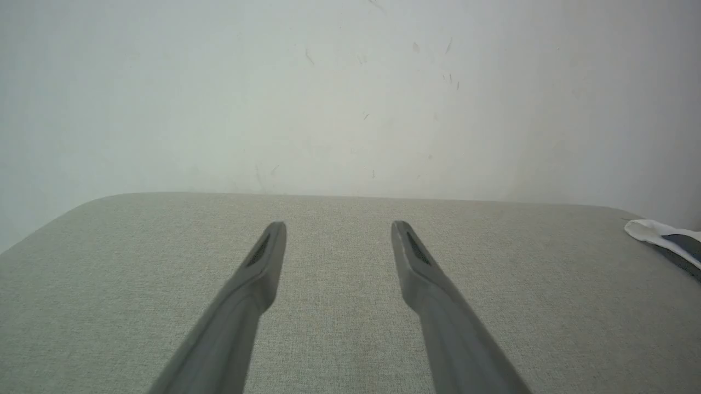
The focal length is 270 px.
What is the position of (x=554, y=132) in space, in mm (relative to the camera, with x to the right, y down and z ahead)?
(457, -129, 587)

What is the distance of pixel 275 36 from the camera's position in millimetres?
476

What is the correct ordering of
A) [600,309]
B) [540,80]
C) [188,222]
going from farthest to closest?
[540,80], [188,222], [600,309]

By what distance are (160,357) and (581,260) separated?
1.499 ft

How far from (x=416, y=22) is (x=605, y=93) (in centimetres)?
44.6

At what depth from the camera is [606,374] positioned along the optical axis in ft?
0.67

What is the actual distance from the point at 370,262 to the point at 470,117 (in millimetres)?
419

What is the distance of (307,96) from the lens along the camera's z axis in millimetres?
526

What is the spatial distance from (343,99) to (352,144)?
9.4cm

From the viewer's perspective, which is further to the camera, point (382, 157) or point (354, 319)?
point (382, 157)

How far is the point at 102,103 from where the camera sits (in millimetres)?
513

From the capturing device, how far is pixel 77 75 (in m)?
0.49

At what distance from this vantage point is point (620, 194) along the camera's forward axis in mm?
681

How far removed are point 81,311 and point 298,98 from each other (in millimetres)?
440

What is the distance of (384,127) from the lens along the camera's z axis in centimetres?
56.3

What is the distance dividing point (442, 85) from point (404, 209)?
27.5cm

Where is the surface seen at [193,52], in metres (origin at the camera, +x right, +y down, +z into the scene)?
(-0.286, -0.251, 0.481)

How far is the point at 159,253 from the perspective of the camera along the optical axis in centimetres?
30.2

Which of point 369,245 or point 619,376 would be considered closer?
point 619,376

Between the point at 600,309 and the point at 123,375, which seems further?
the point at 600,309

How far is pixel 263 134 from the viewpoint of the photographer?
0.56 m

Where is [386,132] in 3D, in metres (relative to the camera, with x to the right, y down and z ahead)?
(0.078, -0.121, 0.568)

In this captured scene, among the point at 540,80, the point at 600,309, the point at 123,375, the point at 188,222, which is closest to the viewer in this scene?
the point at 123,375
